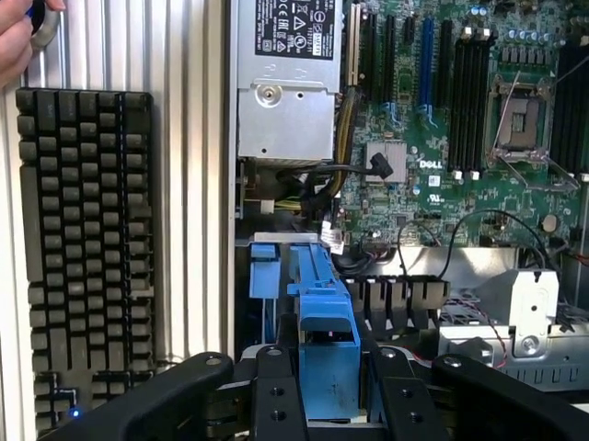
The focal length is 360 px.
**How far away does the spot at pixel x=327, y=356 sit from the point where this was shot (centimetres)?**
It's 11.8 cm away.

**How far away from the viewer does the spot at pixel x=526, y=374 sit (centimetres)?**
Roughly 35.4 cm.

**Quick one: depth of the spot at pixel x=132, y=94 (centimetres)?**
That's 35.0 cm.

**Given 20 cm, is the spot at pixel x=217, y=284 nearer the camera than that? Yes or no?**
No

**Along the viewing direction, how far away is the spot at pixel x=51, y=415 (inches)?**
15.0 in.

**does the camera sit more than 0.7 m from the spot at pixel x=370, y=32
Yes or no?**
No

